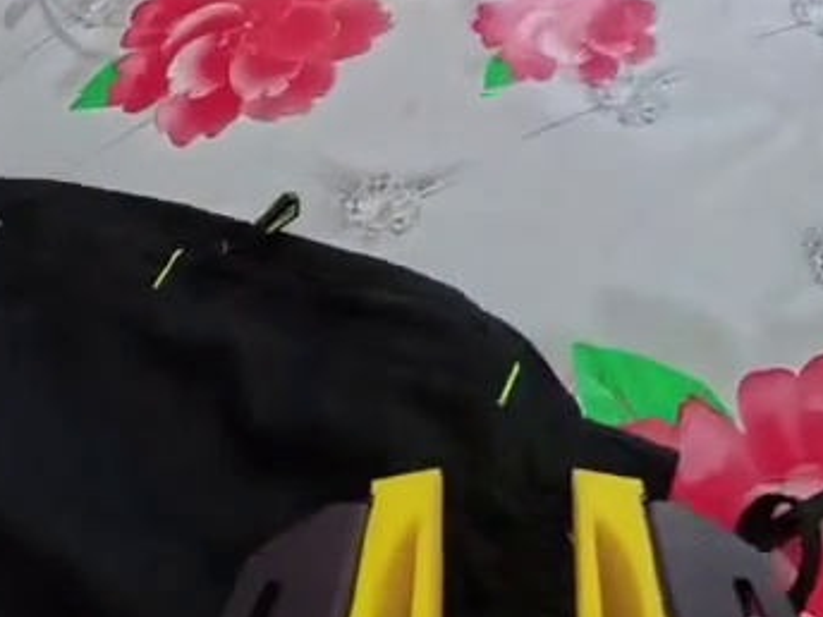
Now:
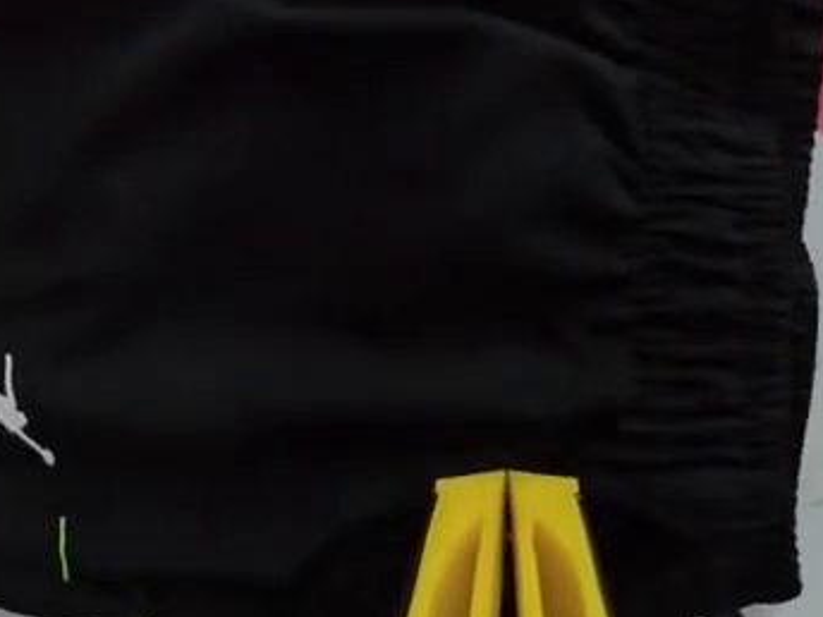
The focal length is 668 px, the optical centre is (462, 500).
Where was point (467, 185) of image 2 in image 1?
out of view
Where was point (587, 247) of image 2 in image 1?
out of view
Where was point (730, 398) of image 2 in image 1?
out of view
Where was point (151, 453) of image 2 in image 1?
out of view
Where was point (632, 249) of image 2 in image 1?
out of view
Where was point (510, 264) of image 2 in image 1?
out of view
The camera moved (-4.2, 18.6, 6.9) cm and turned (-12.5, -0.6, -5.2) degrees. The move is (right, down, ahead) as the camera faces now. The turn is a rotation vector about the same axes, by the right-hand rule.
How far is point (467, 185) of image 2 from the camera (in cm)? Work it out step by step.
Same point in image 1: out of view, so can't triangulate
Depth by eye ≈ 15.4 cm
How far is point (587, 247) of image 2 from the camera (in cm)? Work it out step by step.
Same point in image 1: out of view, so can't triangulate
Depth by eye ≈ 15.7 cm
